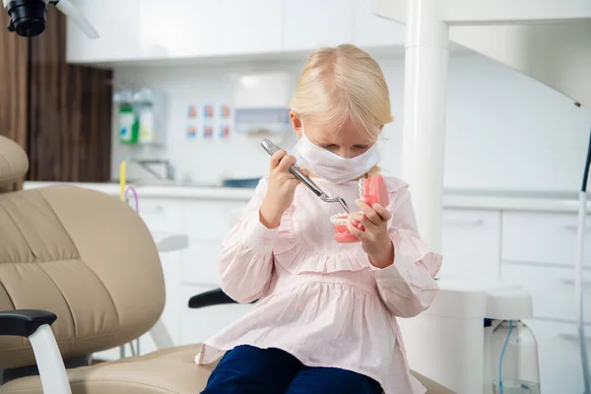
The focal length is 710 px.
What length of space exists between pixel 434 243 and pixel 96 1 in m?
2.66

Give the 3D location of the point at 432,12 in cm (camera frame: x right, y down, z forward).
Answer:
(28, -37, 142)

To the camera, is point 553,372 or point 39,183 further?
point 39,183

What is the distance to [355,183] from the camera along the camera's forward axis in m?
1.15

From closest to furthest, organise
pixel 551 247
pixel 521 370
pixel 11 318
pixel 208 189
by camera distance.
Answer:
1. pixel 11 318
2. pixel 521 370
3. pixel 551 247
4. pixel 208 189

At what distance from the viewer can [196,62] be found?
11.8ft

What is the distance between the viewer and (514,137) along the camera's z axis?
3.06 m

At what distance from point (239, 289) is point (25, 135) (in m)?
2.64

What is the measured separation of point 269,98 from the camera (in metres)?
3.36

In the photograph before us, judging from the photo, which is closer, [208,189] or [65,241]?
[65,241]

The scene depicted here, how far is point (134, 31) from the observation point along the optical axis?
3.45 m

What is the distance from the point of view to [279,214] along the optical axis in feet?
3.44

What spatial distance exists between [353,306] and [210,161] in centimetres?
268

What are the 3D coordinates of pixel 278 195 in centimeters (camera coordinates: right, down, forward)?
(-3, 0, 104)

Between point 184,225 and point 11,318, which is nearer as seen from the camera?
point 11,318

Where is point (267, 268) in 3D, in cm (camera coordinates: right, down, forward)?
(-4, 11, 110)

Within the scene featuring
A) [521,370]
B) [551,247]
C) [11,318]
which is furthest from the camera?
[551,247]

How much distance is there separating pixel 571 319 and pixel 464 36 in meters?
1.29

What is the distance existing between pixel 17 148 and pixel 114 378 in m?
0.59

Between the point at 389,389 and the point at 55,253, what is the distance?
0.83 m

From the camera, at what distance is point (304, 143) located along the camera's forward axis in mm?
1096

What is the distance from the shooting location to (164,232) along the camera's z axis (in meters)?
3.12

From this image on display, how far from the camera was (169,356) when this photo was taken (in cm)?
142
